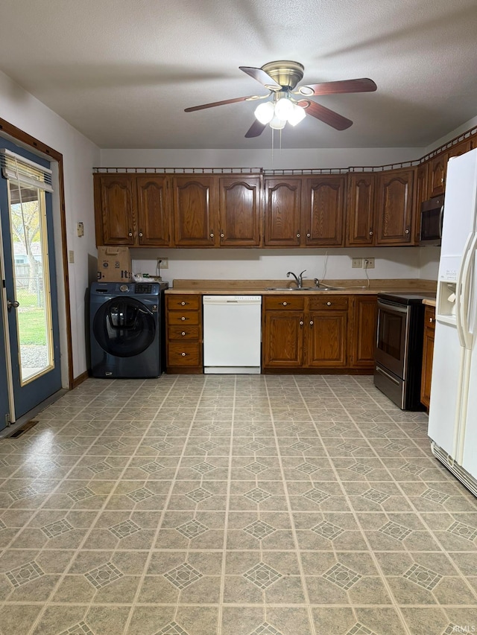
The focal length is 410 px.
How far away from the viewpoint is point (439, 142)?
427 centimetres

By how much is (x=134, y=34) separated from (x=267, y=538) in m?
2.66

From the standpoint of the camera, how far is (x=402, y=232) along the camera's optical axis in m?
4.29

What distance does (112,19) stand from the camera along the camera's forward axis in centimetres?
212

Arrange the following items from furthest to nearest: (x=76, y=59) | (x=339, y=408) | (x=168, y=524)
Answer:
(x=339, y=408), (x=76, y=59), (x=168, y=524)

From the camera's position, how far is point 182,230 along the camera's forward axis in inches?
177

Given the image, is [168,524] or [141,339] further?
[141,339]

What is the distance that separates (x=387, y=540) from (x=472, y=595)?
36 centimetres

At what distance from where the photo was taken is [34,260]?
3.30 meters

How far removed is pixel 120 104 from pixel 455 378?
313 cm

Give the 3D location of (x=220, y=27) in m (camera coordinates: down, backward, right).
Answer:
(-1.54, -2.18, -0.10)

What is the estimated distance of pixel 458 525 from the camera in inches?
74.2

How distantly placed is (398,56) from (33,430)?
3445mm

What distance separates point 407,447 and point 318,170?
3167 millimetres

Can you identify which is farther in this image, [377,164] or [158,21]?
[377,164]

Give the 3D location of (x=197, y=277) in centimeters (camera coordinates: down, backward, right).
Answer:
(-48, -491, -50)

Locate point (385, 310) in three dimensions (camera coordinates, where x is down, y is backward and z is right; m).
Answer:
(-0.06, -3.78, 1.36)

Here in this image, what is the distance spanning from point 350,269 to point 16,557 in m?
4.18

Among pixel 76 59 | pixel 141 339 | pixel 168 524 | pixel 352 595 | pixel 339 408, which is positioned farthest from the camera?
pixel 141 339

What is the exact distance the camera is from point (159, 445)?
270cm

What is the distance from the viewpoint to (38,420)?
122 inches

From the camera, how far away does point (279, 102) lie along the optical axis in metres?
2.35

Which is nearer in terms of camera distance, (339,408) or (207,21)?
(207,21)
